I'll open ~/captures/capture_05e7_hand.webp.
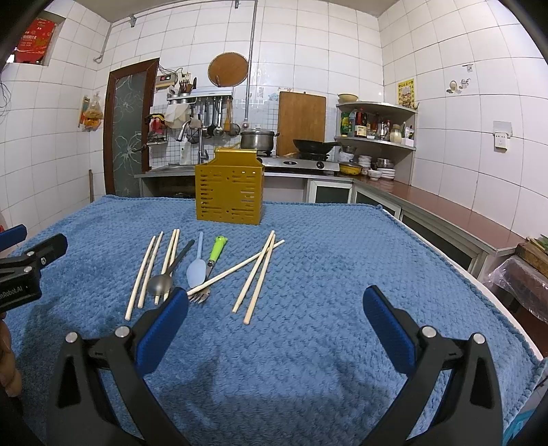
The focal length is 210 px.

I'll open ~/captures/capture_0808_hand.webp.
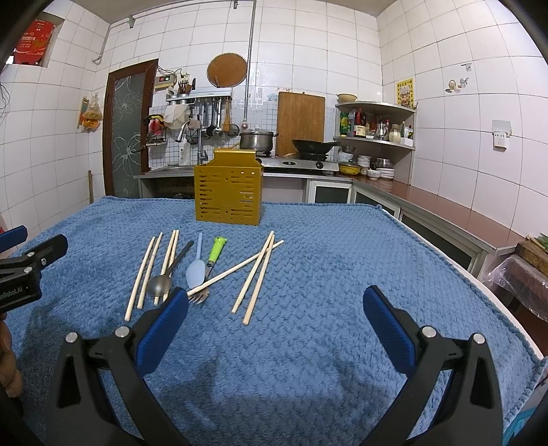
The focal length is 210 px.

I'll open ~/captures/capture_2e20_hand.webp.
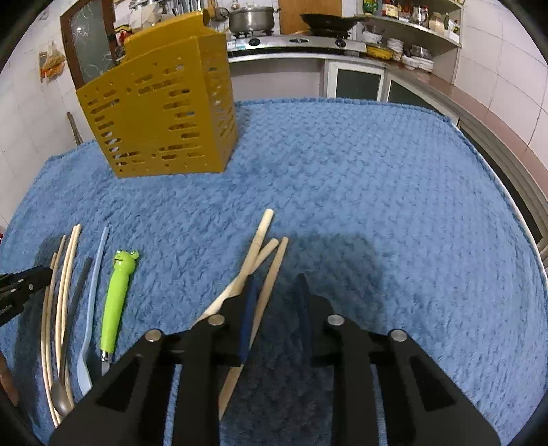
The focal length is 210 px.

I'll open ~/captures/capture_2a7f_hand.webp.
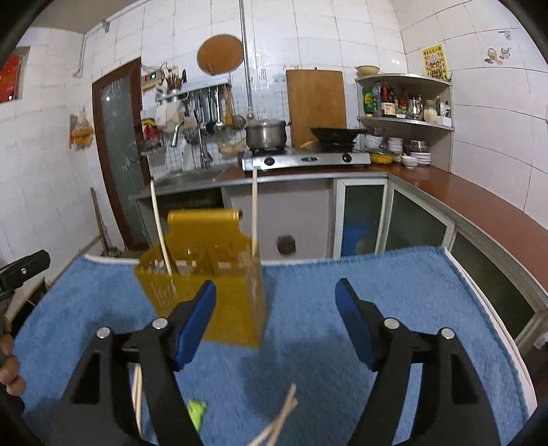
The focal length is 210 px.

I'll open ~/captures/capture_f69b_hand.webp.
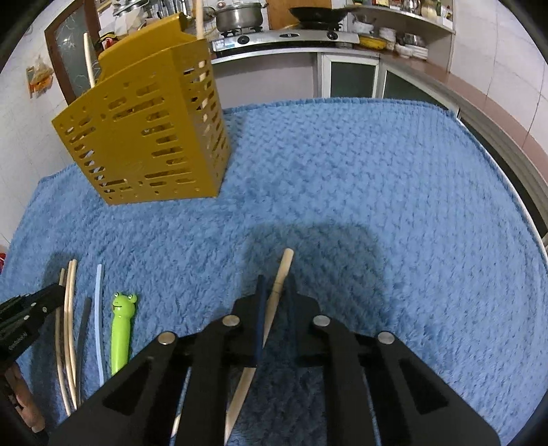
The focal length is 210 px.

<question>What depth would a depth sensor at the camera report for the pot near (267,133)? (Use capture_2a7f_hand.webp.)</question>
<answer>Depth: 1.112 m.</answer>
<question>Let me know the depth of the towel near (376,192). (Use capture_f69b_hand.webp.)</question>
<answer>Depth: 0.169 m.</answer>
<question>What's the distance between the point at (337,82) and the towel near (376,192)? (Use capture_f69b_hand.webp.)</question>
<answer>~0.973 m</answer>
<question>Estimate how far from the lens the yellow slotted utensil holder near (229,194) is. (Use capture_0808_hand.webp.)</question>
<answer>Somewhere near 0.456 m.</answer>
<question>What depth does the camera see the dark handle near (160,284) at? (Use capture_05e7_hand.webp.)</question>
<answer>Approximately 0.236 m.</answer>
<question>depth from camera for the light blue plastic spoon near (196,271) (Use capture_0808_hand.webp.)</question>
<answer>Its depth is about 0.269 m.</answer>
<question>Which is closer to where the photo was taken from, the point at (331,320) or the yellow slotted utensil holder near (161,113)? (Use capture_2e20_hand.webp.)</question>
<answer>It's the point at (331,320).</answer>
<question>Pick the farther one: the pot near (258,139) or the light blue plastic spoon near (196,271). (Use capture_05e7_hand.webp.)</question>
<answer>The pot is further.</answer>
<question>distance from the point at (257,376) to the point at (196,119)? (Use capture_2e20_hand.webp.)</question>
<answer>Around 0.189 m.</answer>
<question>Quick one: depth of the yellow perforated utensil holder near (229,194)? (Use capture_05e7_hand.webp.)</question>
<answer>About 0.456 m from the camera.</answer>
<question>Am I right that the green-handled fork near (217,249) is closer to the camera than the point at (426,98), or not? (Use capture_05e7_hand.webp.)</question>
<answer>Yes</answer>
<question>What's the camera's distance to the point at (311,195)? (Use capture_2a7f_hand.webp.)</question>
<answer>1.150 m, roughly.</answer>
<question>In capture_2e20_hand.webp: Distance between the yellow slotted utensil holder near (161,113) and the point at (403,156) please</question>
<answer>It's about 0.260 m.</answer>
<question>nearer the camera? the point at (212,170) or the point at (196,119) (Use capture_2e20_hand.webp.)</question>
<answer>Closer: the point at (196,119)</answer>
